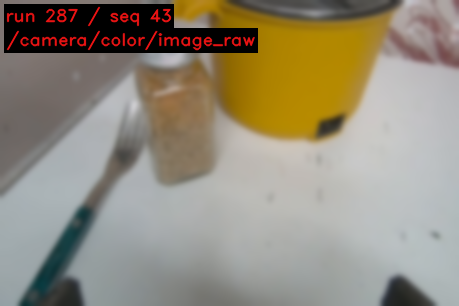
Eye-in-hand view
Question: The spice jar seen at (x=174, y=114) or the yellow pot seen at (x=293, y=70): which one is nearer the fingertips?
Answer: spice jar

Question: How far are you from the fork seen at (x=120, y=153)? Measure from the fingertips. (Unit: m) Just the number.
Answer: 0.206

